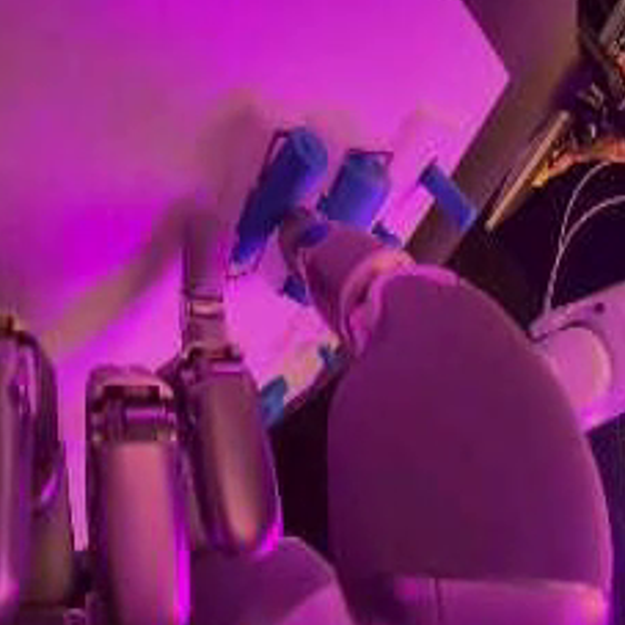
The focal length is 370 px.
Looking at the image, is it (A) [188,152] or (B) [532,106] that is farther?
(B) [532,106]

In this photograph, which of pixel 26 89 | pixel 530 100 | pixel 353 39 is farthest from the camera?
pixel 530 100

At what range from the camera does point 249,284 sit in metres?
0.186

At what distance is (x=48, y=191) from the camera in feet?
0.248

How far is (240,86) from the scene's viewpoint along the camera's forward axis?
0.337 feet

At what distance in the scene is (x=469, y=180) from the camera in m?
0.403

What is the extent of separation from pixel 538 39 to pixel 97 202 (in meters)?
0.380

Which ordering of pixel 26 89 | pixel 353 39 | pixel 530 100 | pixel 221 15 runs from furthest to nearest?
pixel 530 100 → pixel 353 39 → pixel 221 15 → pixel 26 89

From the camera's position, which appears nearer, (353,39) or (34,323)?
(34,323)

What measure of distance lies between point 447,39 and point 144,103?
0.161 meters

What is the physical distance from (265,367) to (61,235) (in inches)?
8.57

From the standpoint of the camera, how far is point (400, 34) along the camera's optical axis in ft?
0.462

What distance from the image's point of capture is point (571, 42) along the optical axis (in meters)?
0.389

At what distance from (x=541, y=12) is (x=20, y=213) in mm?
368

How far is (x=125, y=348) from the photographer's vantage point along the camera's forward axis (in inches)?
5.47

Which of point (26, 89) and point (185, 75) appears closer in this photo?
point (26, 89)

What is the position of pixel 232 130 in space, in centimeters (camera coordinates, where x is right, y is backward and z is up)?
(-2.5, -11.2, 4.7)

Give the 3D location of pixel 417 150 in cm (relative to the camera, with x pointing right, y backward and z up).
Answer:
(6.9, -23.0, 8.5)

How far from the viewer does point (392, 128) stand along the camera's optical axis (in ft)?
0.617

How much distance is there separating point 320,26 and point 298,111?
27 millimetres

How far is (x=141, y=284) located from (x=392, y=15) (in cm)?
12.8

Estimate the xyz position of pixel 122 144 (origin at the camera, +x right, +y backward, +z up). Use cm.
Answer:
(-4.9, -8.5, 3.6)

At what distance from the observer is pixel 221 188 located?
4.89 inches
